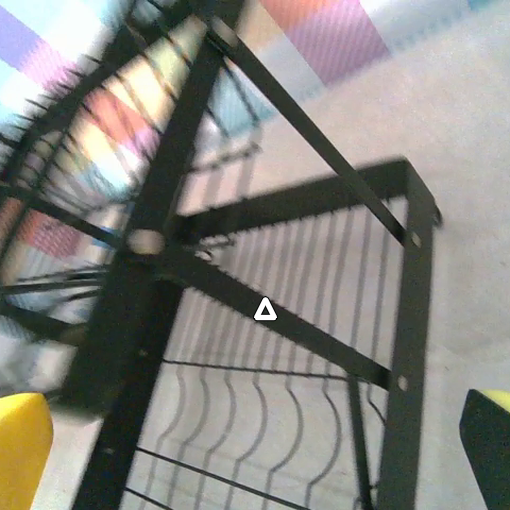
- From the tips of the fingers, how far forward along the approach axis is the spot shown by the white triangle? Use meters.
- About 0.076 m.
